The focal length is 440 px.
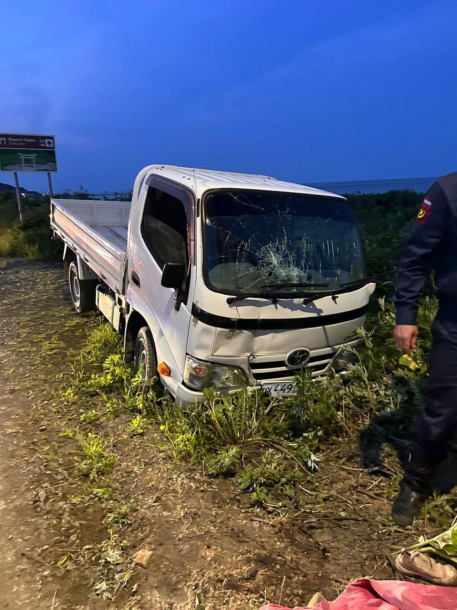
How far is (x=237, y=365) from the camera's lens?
11.2 feet

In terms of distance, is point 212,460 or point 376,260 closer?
point 212,460

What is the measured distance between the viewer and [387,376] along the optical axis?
3801mm

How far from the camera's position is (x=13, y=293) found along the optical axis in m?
8.61

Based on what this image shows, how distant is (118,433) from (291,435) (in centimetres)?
149

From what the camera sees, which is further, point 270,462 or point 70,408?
point 70,408

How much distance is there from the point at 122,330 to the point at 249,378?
2.07m

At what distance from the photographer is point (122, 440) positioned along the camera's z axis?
372 cm

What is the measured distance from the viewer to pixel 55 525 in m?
2.80

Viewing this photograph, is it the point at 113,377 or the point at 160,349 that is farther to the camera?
the point at 113,377

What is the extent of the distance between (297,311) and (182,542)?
1.78 metres

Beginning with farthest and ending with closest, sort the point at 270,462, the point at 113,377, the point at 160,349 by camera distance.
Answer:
the point at 113,377 → the point at 160,349 → the point at 270,462

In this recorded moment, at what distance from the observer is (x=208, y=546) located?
2.57 metres

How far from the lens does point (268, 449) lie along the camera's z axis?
3395 millimetres

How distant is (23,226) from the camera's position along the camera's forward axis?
48.6 feet

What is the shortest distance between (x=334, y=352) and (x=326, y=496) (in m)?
1.31

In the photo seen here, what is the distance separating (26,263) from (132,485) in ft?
33.7

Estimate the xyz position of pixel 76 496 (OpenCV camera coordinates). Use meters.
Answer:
(-1.05, 1.33, 3.05)

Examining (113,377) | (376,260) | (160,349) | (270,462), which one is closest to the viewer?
(270,462)

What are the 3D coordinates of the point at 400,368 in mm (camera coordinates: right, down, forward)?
(1476, 541, 3779)

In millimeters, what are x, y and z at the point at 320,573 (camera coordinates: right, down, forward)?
(492, 1434, 2355)

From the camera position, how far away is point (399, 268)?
2406 millimetres

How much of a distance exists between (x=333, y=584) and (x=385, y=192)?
12746 millimetres
